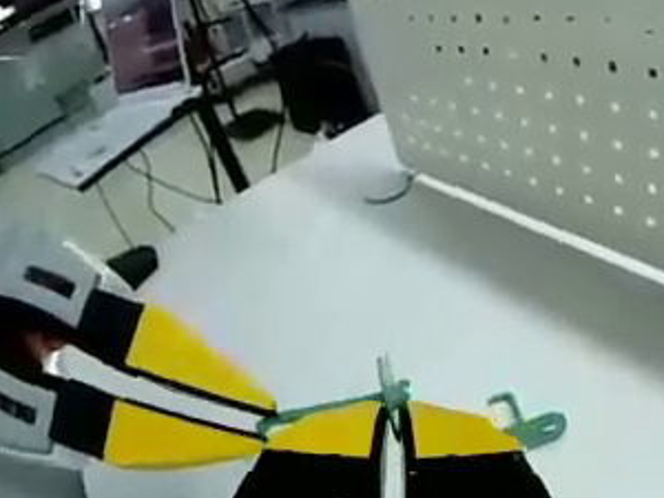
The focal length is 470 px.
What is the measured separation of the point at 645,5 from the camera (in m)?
0.173

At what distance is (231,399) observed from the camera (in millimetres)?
128

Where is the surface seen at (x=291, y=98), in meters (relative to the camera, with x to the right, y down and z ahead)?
(-0.262, -0.905, 2.736)

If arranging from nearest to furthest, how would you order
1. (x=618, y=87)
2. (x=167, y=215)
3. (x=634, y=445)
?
(x=634, y=445)
(x=618, y=87)
(x=167, y=215)

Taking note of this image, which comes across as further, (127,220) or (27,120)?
(27,120)

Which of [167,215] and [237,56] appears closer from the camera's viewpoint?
[167,215]

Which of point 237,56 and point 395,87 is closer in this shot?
point 395,87

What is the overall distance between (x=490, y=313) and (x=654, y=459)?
157mm

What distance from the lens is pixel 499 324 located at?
1.003 feet

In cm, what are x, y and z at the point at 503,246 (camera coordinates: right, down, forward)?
(13.8, 0.0, 36.2)

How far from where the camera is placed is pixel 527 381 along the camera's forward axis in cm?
26.2

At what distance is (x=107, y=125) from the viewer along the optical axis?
2.631ft

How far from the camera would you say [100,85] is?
356.8cm

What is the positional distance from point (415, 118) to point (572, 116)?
0.183 meters

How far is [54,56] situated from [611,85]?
622.2 centimetres

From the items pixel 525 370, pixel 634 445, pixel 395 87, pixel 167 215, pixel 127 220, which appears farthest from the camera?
pixel 127 220

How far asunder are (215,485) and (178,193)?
2849 millimetres

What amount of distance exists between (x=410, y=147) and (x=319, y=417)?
0.399 meters

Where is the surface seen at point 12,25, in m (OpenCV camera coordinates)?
(-4.137, -2.547, 4.346)

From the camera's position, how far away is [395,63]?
399 millimetres

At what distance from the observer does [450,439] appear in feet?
0.294

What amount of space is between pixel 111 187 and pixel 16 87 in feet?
9.464

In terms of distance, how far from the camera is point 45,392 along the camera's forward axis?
127 mm
